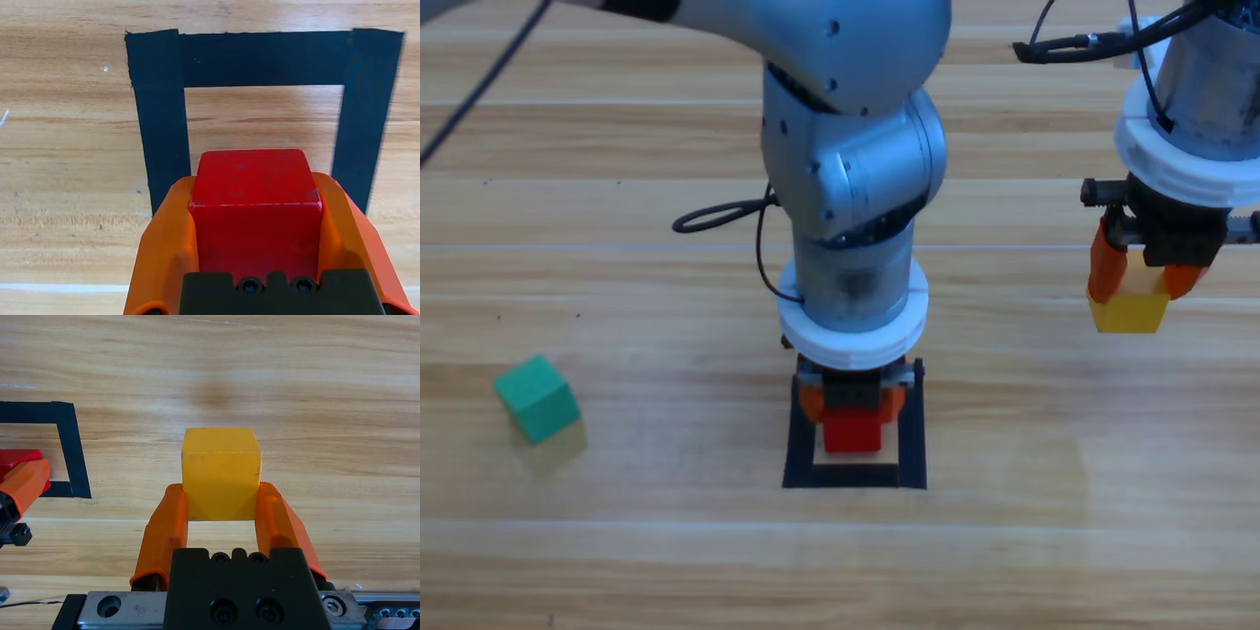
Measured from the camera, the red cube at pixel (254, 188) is 11.4 cm away.
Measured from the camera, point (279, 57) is 13.5 cm away.
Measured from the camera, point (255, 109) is 14.5 cm away.
